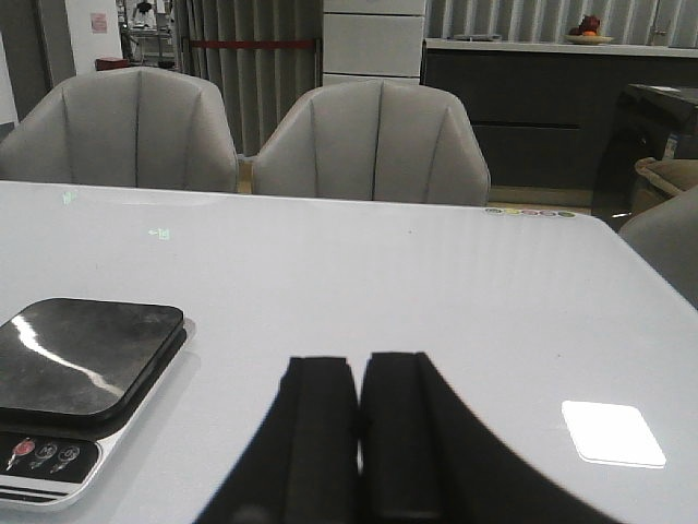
What's the z-distance of pixel (187,340) from the camera, in cm? Roughly is fine. Spell it out.
Forty-six centimetres.
Camera distance of pixel (149,328), in cm? Roughly is fine. Spell it out.
Forty-three centimetres.
What's the straight distance from pixel (659,507) over to pixel (275,235), in cm? Roughly is fine. Spell it out.
Fifty-three centimetres.
Now determine: pixel (582,464) or pixel (203,122), which is farther from the camera?
Pixel (203,122).
